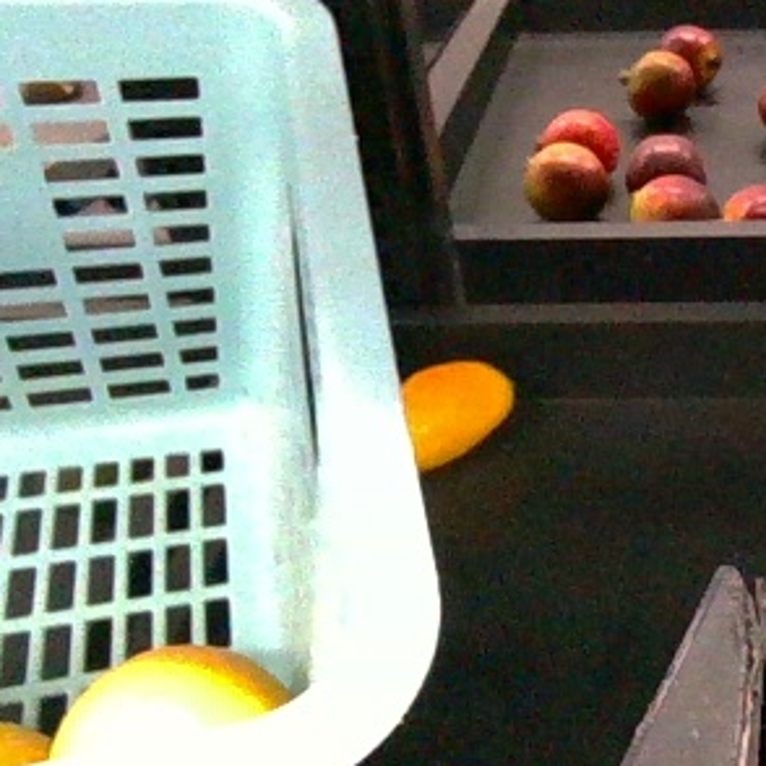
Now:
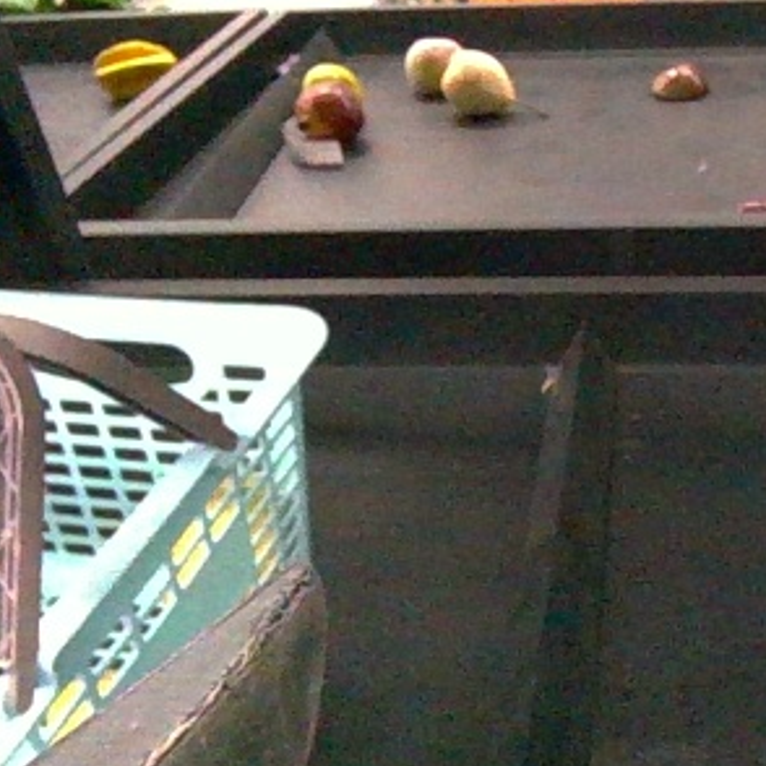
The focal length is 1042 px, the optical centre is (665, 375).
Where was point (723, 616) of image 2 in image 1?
hidden
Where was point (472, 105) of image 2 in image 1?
hidden
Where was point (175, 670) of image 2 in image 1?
on the gripper
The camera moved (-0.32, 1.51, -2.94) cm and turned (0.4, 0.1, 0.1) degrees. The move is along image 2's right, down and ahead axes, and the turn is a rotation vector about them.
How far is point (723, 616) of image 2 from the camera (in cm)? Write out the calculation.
Match in image 1: hidden, so can't triangulate
Depth by eye ≈ 63.6 cm
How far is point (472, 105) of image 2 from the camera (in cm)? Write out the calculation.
Match in image 1: hidden, so can't triangulate
Depth by eye ≈ 145.6 cm
